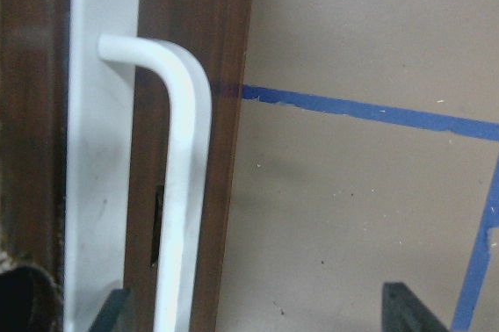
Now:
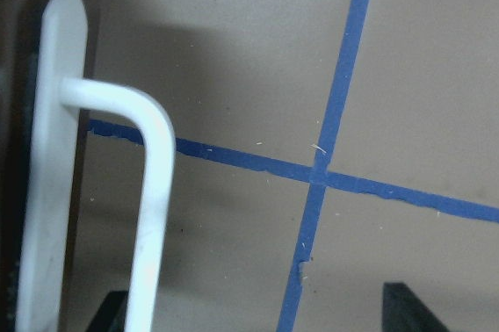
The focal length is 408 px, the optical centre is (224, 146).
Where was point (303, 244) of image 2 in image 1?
[492, 209]
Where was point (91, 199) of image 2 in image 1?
[258, 166]
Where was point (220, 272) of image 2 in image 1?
[394, 238]
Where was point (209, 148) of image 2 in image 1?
[382, 110]
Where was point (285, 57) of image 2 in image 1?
[473, 5]
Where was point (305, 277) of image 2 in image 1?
[494, 244]
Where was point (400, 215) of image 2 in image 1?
out of view
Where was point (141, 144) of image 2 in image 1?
[308, 109]
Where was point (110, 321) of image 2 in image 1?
on the gripper
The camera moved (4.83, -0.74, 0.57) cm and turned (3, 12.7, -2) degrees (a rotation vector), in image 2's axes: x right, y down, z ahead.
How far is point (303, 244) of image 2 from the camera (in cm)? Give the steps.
Same point in image 1: (492, 209)
Lens distortion: small
Corrected for the turn = (492, 209) rotated by (-3, -12.7, 2) degrees = (377, 230)
Disparity in x = 377 - 303 = 74 px
Pixels from centre = 377 - 224 = 153 px
Depth = (focal length * move right - pixels from centre * move ahead) / disparity = (408 * 4.83 - 153 * 0.57) / 74 = (1970.64 - 87.21) / 74 = 1883.43 / 74 = 25.5 cm
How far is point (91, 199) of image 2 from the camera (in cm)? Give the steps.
Same point in image 1: (258, 166)
Lens distortion: small
Corrected for the turn = (258, 166) rotated by (-3, -12.7, 2) degrees = (166, 187)
Disparity in x = 166 - 91 = 75 px
Pixels from centre = 166 - 224 = -58 px
Depth = (focal length * move right - pixels from centre * move ahead) / disparity = (408 * 4.83 - (-58) * 0.57) / 75 = (1970.64 - (-33.06)) / 75 = 2003.7 / 75 = 26.7 cm
